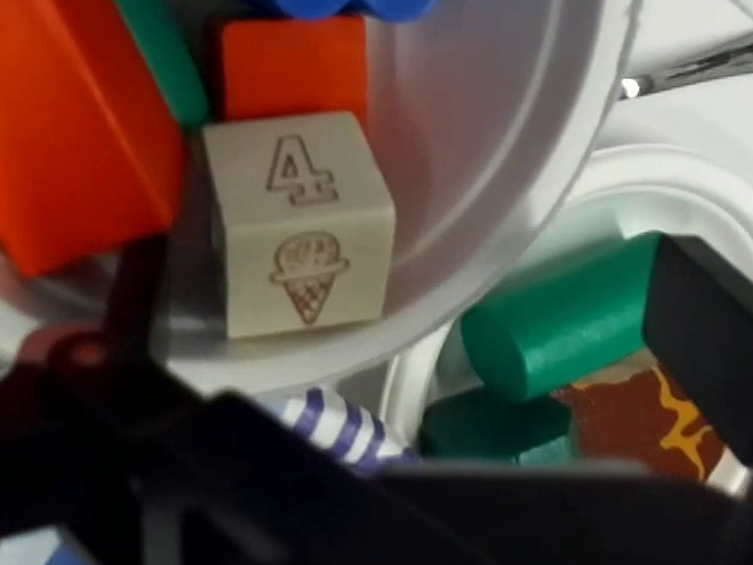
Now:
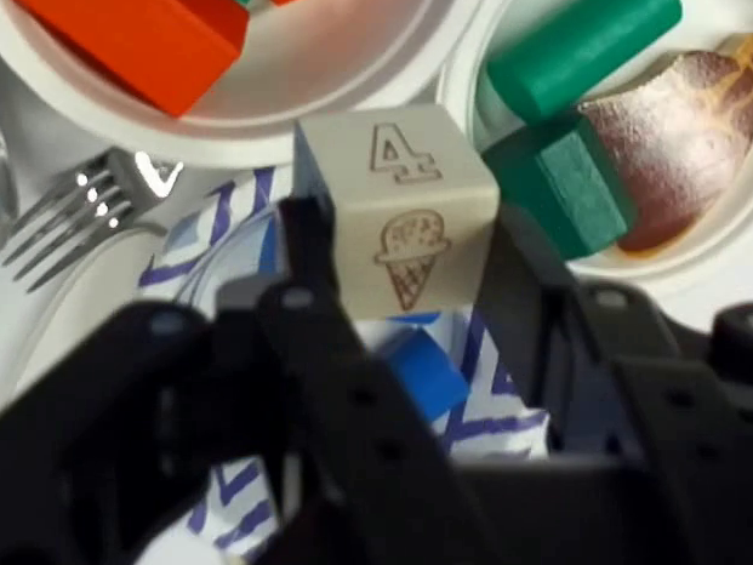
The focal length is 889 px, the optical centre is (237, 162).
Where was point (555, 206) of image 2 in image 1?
hidden
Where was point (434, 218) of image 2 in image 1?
moved
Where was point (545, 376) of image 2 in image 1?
on the gripper
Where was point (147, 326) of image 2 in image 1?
on the gripper
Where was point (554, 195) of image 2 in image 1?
hidden
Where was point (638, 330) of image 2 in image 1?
on the gripper
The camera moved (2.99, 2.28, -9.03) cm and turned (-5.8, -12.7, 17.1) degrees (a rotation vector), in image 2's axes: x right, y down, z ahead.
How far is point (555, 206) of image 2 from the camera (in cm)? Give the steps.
Same point in image 1: hidden, so can't triangulate
Depth by eye ≈ 29.4 cm
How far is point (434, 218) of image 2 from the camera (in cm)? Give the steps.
Same point in image 1: it moved, so can't triangulate
Depth by eye ≈ 15.2 cm
